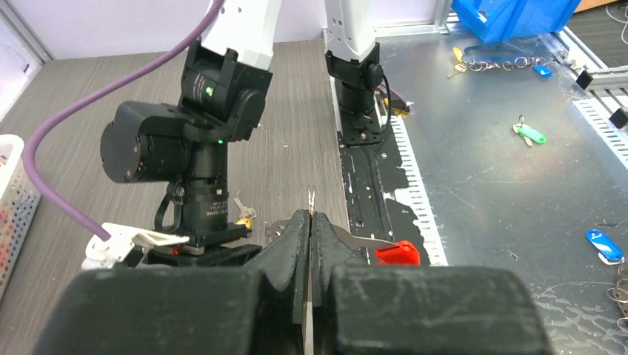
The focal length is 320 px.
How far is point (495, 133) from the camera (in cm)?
58.0
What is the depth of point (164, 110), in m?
0.287
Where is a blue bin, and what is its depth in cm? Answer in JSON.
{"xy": [500, 20], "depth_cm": 69.6}
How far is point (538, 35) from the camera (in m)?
0.754
